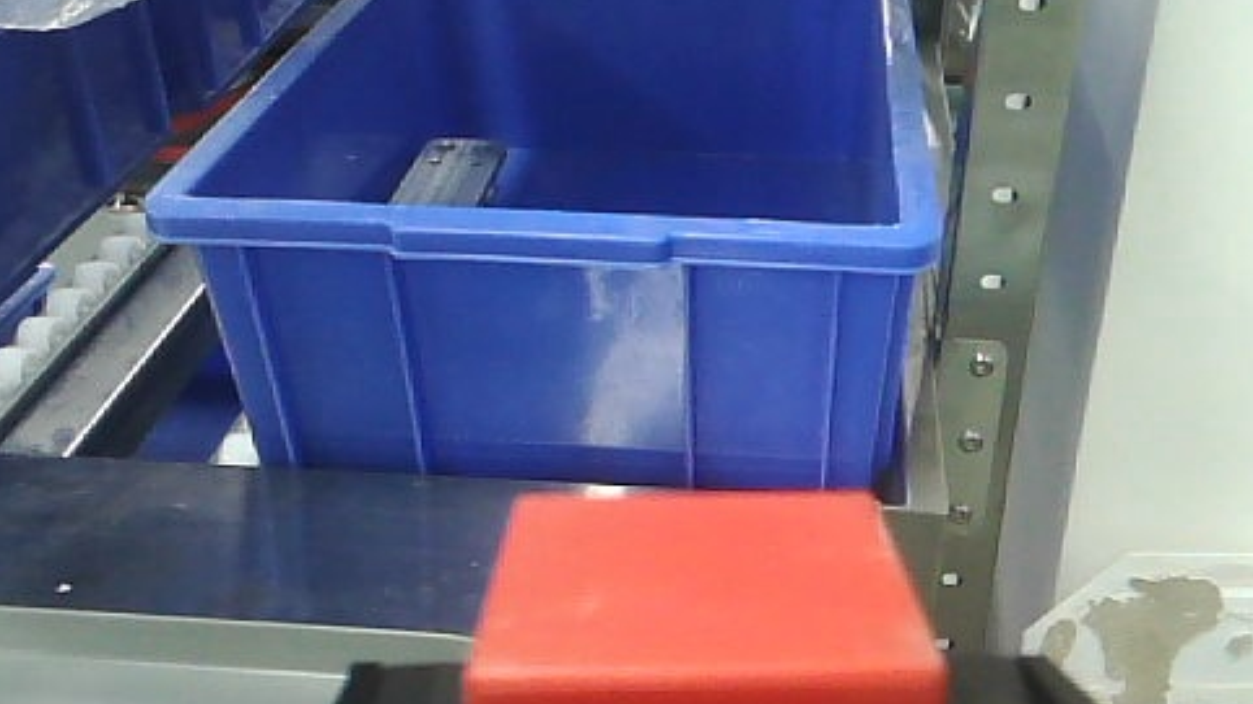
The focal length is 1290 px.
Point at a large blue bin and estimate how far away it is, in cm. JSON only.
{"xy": [671, 305], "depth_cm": 57.4}
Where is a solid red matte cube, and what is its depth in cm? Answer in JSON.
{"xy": [705, 676], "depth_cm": 8.4}
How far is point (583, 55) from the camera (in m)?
0.978
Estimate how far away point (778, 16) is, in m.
0.946
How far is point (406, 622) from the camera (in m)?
0.529
